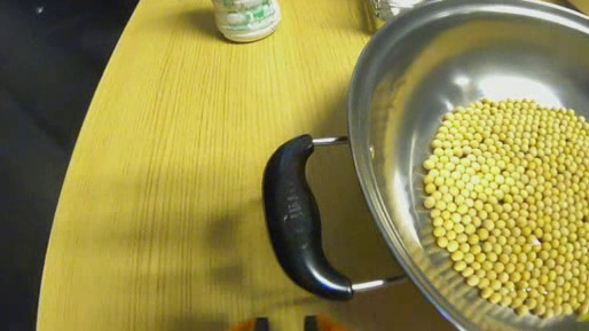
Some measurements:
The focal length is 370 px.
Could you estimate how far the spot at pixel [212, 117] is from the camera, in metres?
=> 0.274 m.
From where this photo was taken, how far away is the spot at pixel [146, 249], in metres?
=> 0.207 m.
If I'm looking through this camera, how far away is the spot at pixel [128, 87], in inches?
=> 11.9 in.
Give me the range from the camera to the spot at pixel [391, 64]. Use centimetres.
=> 19.8 cm.
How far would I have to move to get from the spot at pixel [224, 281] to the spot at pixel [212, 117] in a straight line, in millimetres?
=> 142 mm.
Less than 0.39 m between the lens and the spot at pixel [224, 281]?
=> Yes.
